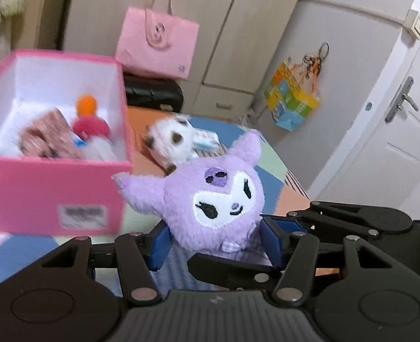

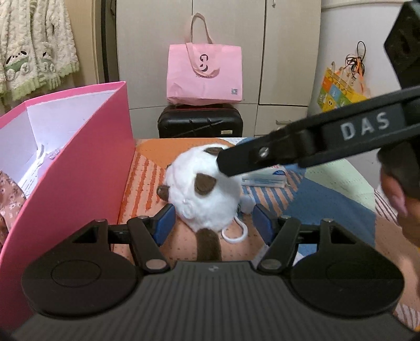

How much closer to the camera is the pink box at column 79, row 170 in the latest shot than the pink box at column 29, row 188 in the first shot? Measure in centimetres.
6.8 cm.
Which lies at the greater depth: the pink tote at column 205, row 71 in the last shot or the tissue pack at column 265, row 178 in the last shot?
The pink tote.
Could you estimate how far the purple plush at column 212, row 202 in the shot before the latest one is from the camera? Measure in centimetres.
13.3 cm.
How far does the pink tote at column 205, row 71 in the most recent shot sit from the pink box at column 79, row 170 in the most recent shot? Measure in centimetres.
74.1 cm.
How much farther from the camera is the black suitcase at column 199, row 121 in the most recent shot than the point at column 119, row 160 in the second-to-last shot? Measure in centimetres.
49.8 cm.
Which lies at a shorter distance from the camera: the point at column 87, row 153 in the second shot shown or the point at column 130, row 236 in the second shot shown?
The point at column 130, row 236 in the second shot shown.
